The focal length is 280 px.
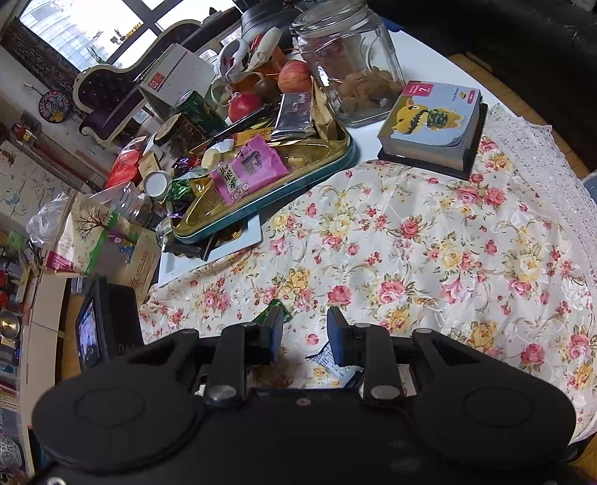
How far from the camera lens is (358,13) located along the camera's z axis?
254 mm

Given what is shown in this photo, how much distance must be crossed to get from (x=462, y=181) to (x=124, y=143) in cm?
268.1

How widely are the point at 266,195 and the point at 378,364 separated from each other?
12.53 inches

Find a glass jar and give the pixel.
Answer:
(346, 63)

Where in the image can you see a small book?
[433,123]

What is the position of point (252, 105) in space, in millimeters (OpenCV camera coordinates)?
(-102, -269, 482)

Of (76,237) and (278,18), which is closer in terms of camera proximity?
(76,237)

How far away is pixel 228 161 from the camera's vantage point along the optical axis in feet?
1.27

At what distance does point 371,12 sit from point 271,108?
22.2 centimetres

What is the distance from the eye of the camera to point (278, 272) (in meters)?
0.35

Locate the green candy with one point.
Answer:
(272, 303)

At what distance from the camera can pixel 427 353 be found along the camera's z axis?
0.07 metres

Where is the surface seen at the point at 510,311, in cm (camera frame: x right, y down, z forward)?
(19.2, 6.2, 20.4)

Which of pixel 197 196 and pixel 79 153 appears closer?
pixel 197 196

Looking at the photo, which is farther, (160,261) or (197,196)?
(160,261)

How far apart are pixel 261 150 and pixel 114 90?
255.2 centimetres

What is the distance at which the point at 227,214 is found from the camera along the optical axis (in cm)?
37.2

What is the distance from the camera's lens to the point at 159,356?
0.240 ft

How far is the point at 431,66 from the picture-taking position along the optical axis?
15.38 inches

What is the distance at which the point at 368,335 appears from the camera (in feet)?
0.29
